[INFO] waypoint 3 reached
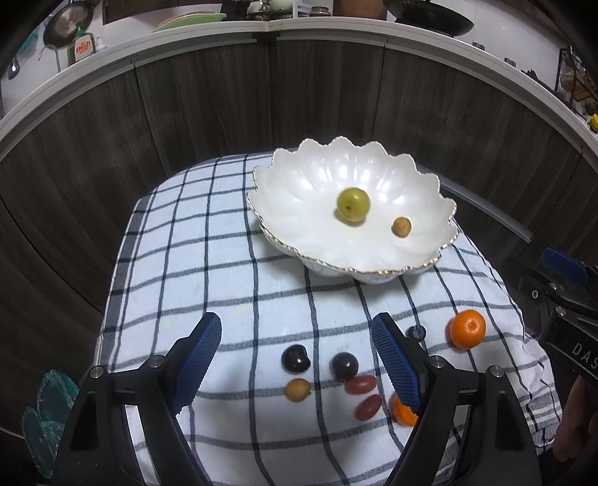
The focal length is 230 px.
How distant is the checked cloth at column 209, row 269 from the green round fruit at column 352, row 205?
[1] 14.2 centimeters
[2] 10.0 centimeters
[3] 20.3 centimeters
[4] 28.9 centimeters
3
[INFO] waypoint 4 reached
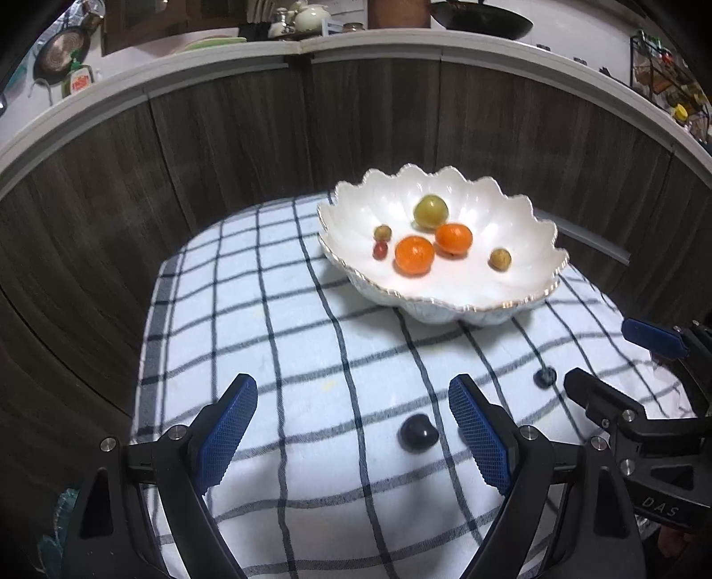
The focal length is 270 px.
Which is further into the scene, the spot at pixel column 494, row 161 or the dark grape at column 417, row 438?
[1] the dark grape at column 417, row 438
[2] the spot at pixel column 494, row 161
2
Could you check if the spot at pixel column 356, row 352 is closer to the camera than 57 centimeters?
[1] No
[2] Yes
2
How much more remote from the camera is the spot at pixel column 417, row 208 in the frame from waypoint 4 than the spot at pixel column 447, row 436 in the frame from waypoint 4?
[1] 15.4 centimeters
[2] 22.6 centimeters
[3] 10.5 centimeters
1
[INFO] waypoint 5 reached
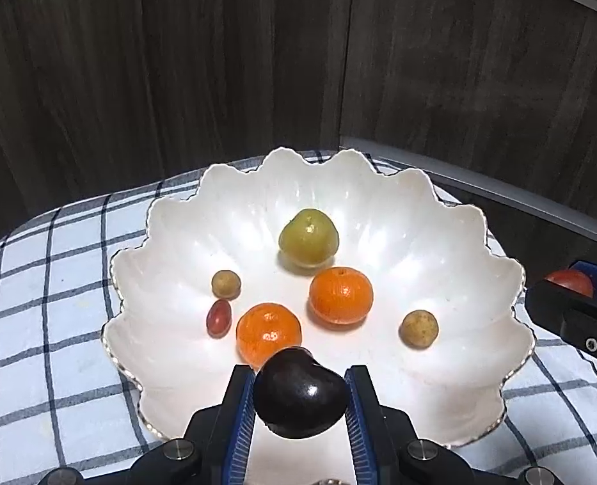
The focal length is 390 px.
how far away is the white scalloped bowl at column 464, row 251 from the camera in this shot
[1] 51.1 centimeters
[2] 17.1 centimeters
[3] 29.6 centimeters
3
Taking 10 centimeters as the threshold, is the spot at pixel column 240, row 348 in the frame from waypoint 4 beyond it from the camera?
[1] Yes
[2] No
1
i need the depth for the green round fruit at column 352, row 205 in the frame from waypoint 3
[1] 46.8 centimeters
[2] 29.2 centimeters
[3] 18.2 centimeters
2
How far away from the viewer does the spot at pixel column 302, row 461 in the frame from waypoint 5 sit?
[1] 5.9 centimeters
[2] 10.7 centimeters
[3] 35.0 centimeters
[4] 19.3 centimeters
4
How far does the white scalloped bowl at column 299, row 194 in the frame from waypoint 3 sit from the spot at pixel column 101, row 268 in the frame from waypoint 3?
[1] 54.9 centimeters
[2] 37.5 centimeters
1
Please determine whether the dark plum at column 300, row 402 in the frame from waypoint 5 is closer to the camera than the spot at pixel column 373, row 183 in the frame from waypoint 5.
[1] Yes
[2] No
1
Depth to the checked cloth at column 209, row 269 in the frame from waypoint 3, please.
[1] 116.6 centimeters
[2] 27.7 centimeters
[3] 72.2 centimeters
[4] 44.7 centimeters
2
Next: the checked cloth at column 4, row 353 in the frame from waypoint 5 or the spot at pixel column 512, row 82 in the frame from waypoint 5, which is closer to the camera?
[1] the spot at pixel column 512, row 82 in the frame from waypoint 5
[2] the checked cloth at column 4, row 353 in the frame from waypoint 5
2
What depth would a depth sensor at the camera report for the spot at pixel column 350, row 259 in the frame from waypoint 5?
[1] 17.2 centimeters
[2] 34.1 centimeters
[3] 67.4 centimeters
2
